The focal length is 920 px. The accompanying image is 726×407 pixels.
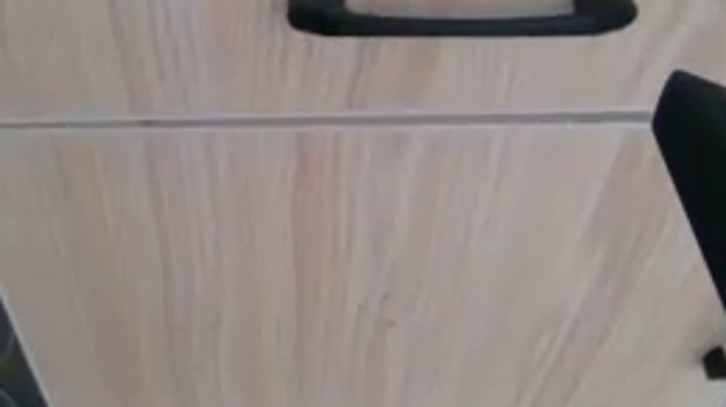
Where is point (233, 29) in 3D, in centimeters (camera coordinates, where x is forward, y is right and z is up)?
(35.2, -5.2, 6.9)

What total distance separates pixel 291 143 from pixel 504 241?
0.14m

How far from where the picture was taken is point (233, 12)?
344mm

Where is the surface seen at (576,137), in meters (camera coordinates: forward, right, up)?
(0.438, 0.097, 0.031)

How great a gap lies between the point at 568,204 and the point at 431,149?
9.0 centimetres

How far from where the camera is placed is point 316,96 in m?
0.39

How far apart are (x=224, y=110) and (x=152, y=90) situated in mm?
34

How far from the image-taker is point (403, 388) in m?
0.61

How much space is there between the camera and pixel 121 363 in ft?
1.88

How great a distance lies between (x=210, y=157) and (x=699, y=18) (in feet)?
0.71

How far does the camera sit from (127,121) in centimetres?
38.9

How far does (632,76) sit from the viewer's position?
0.41 m

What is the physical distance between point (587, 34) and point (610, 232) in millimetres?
174

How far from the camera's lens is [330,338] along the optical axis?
0.57m

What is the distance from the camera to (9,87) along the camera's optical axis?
1.193 ft

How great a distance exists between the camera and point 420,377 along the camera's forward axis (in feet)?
1.97

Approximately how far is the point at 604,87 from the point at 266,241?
185mm

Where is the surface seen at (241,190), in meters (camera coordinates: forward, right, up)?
(0.442, -0.060, 0.006)
